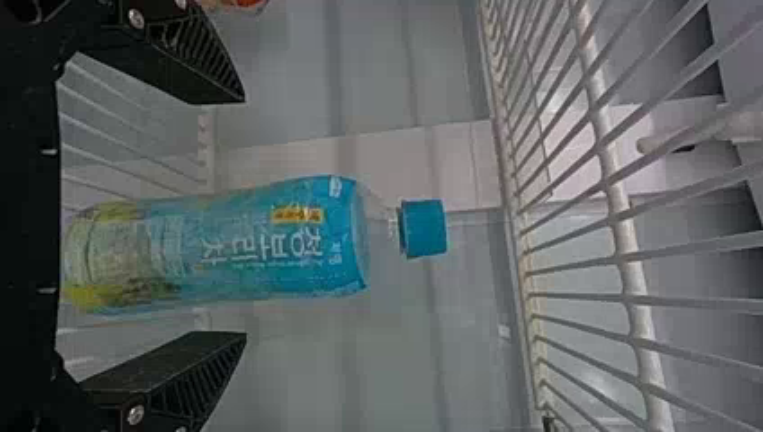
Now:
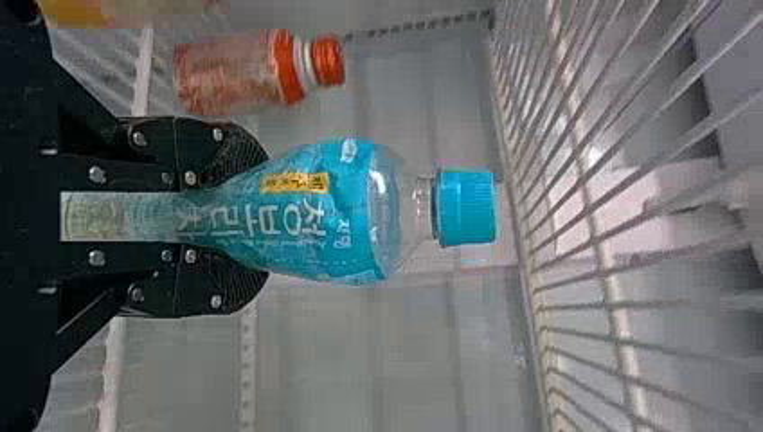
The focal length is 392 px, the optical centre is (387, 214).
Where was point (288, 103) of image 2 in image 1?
[242, 5]
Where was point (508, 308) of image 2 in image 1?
[490, 254]
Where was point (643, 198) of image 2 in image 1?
[637, 140]
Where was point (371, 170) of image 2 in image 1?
moved
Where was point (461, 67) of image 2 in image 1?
out of view
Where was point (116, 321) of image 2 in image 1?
hidden
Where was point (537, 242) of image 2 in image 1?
[524, 178]
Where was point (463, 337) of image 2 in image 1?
[441, 285]
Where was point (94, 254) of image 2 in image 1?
on the gripper
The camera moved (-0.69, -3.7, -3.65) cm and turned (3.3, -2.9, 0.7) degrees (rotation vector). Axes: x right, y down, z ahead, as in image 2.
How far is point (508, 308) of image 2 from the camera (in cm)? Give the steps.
Match in image 1: (490, 254)
Lens distortion: small
Without the rotation = (490, 254) rotated by (-3.3, 2.9, -0.7) degrees = (513, 276)
Parallax in y = 276 - 308 = -32 px
Pixels from centre = 276 - 214 = 62 px
Depth = (focal length · move down - pixels from centre · move ahead) / parallax = (392 · (-3.7) - 62 · (-3.65)) / (-32) = (-1450.4 - (-226.3)) / (-32) = -1224.1 / (-32) = 38.3 cm
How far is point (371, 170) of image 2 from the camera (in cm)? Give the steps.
Match in image 1: it moved, so can't triangulate
Depth by eye ≈ 13.4 cm
